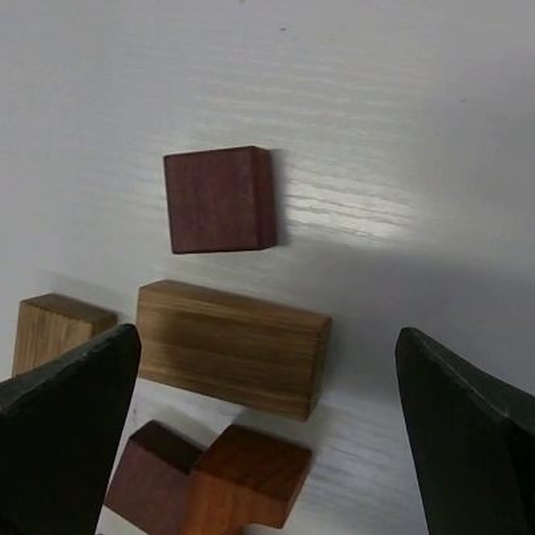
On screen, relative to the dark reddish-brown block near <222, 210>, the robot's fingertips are lower.
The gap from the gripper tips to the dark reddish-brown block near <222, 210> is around 4 cm.
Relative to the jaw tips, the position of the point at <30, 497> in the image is lower.
